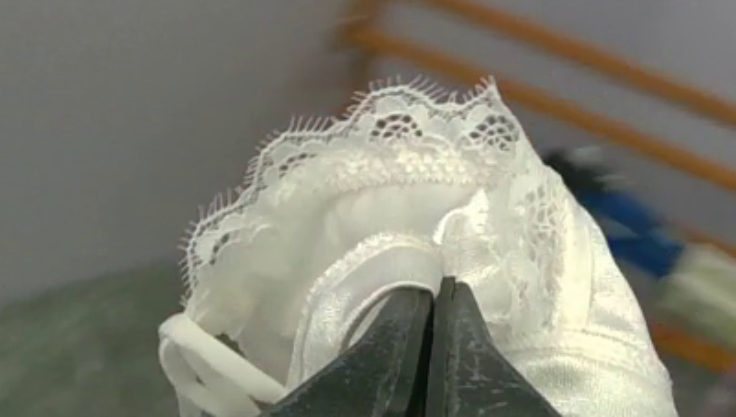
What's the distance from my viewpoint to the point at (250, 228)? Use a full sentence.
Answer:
From the lens, the point at (250, 228) is about 0.168 meters away.
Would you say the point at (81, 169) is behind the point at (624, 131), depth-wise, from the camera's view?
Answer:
Yes
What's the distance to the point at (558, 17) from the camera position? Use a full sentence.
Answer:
The point at (558, 17) has a depth from the camera of 0.775 meters.
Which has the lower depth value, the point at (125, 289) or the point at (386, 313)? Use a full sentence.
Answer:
Comparing the point at (125, 289) and the point at (386, 313), the smaller distance from the camera belongs to the point at (386, 313).
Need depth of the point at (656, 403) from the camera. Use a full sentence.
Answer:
Measured from the camera, the point at (656, 403) is 0.154 meters away.
